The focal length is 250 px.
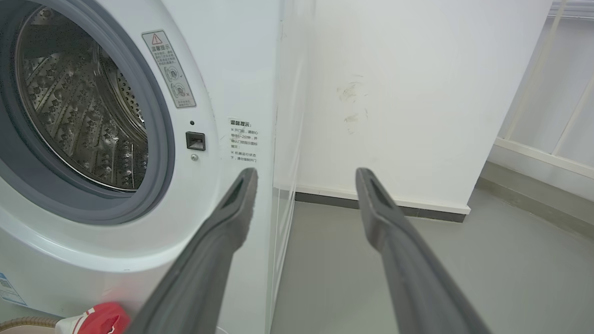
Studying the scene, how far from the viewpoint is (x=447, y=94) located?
0.79 meters

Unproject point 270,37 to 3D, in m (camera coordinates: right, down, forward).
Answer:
(-0.025, -0.120, 0.225)

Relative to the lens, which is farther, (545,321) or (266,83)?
(545,321)

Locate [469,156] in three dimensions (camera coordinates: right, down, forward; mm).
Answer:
(620, -37, 867)

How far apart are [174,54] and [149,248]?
30.8cm

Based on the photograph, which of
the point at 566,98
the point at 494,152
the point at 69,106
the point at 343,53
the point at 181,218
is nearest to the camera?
the point at 181,218

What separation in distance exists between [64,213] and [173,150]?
0.25m

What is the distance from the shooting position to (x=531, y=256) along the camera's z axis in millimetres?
824

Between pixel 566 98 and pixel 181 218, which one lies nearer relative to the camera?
pixel 181 218

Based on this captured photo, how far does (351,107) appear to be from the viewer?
85.0 cm

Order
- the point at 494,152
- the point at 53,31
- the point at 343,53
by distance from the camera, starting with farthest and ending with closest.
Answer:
the point at 494,152 → the point at 343,53 → the point at 53,31

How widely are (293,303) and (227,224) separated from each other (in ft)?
2.12

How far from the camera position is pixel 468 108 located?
0.80 metres

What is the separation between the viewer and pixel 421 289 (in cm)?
6.2

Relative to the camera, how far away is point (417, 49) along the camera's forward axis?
74.5cm

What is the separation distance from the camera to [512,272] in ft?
2.49

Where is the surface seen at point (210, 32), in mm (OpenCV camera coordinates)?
(-81, -126, 229)

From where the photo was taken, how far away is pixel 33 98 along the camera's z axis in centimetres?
48.7

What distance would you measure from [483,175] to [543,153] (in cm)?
30.1

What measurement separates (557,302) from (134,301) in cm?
107.8

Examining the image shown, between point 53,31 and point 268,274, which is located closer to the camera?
point 268,274

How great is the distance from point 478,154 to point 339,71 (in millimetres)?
581

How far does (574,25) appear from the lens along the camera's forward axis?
3.173 feet
